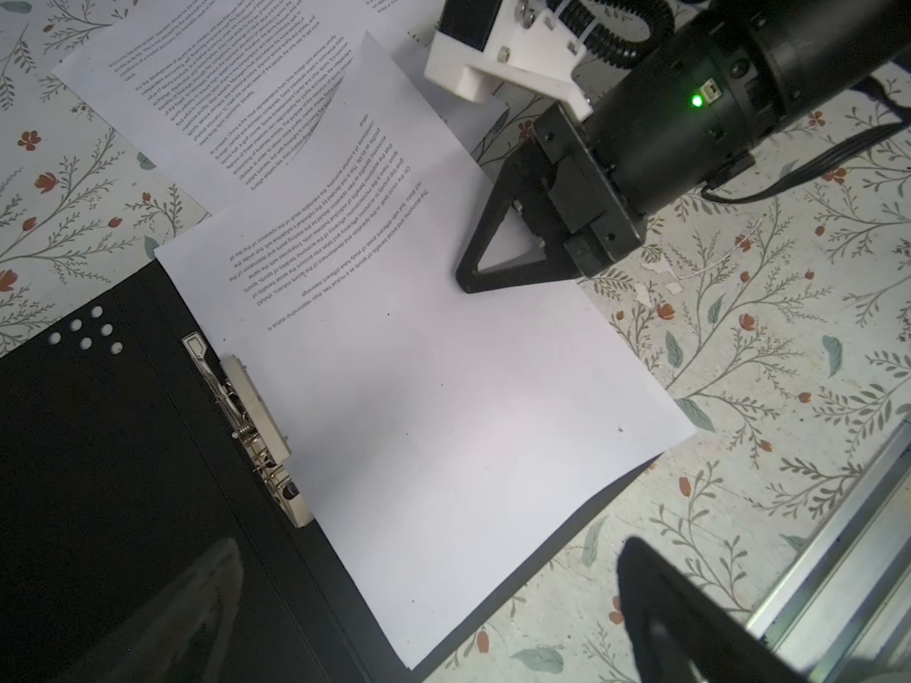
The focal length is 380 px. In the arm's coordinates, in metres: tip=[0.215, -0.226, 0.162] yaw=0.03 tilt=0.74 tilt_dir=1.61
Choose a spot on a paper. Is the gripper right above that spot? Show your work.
Paper: at (463, 411)
Going straight down, the gripper lands at: (425, 499)
Gap right in the picture ≈ 0.025 m
Gap up in the picture ≈ 0.050 m
Picture right, in the arm's axes = (cos(yaw), sin(yaw)) = (cos(0.03), sin(0.03)) = (1.000, 0.030)
Picture up, in the arm's axes = (-sin(yaw), cos(yaw)) = (-0.030, 1.000)
Move = gap right * picture right + gap up * picture up = 0.025 * (1.000, 0.030) + 0.050 * (-0.030, 1.000) = (0.024, 0.051) m
New position = tip + move = (0.215, -0.226) + (0.024, 0.051) = (0.239, -0.175) m
Distance to move = sqrt(0.024^2 + 0.051^2) = 0.056 m
Lined up (within 0.02 m)? 0.056 >= 0.02, so no
